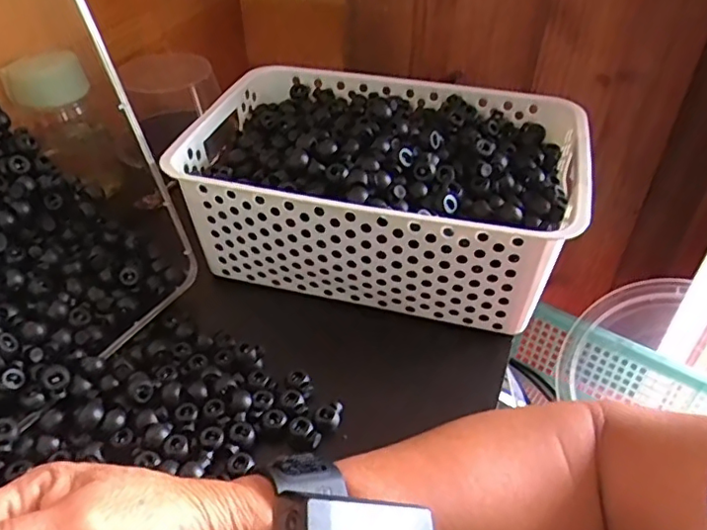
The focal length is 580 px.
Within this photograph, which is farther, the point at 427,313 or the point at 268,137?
the point at 268,137

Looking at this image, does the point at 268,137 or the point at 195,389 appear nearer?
the point at 195,389

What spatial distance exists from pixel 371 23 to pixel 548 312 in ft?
1.34

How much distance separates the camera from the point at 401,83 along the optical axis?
1.831 feet

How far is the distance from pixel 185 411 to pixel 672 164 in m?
0.70

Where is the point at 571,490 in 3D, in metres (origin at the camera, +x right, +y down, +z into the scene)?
(0.110, 0.114, 0.296)

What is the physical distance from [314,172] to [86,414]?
22.6 centimetres

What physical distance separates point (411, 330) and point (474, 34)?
0.36 metres

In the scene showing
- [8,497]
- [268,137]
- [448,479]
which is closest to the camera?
[8,497]

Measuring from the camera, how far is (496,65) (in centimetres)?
67.4

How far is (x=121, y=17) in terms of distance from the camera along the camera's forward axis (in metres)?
0.72

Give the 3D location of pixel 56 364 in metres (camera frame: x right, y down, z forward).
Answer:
(-0.196, 0.066, 0.386)

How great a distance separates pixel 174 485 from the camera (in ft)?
0.82

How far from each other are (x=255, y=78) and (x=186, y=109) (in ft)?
0.49

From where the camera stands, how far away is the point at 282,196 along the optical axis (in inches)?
16.12

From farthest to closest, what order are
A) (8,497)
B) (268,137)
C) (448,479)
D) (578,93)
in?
(578,93) > (268,137) > (448,479) > (8,497)

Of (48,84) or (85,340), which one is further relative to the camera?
(48,84)

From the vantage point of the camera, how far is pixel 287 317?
1.605ft

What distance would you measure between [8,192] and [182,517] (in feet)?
1.05

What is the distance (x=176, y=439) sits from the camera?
37.8cm

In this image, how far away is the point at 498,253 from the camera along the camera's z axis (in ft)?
1.29

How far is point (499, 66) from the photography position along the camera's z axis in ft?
2.21

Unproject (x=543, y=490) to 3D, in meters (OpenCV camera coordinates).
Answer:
(0.096, 0.114, 0.295)
